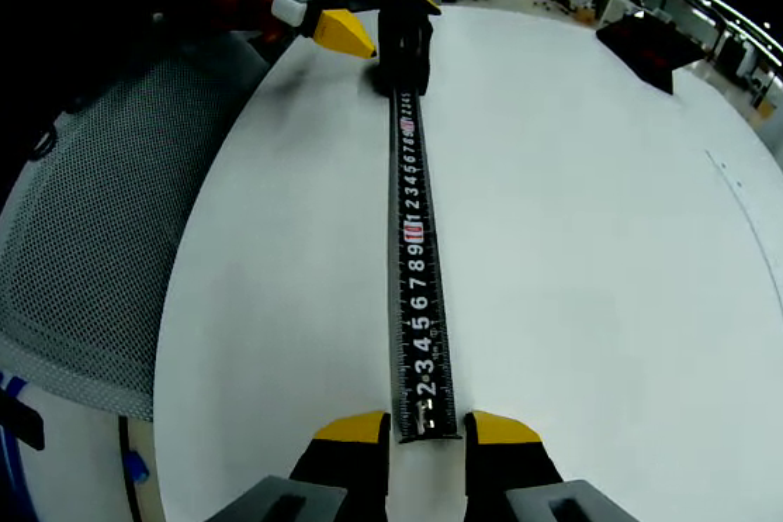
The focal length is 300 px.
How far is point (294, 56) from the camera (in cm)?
31.3
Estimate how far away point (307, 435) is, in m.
0.118
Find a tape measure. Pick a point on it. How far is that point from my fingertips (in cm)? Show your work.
Where the fingertips would meet: pixel (437, 400), depth ≈ 12.5 cm
Tape measure: pixel (419, 344), depth ≈ 12.9 cm
Ahead = object depth − fingertip depth = 12.9 − 12.5 = 0.4 cm
Right of the fingertips ≈ -0.8 cm
Down from the fingertips ≈ -2.6 cm
Straight-line distance = √(ahead² + right² + down²) = √(0.4² + (-0.8)² + (-2.6)²) = 2.7 cm
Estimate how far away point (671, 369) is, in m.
0.129
